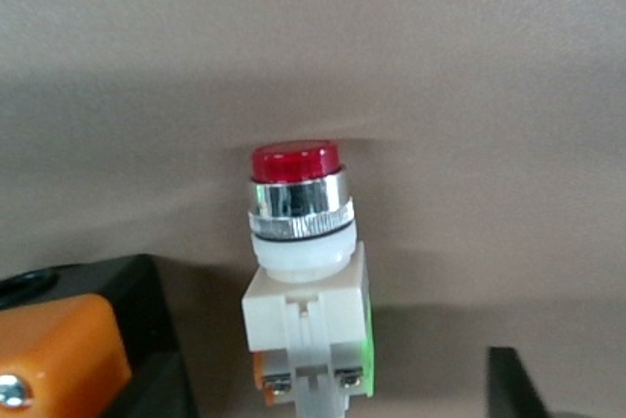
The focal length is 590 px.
Query: Report the longest visible dimension of the red button at (x=297, y=161). Measure in metres. Return JSON.
Result: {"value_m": 0.023}
Query: For this image, determine the depth of the red button at (x=297, y=161). Measure in metres. Return JSON.
Result: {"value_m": 0.154}
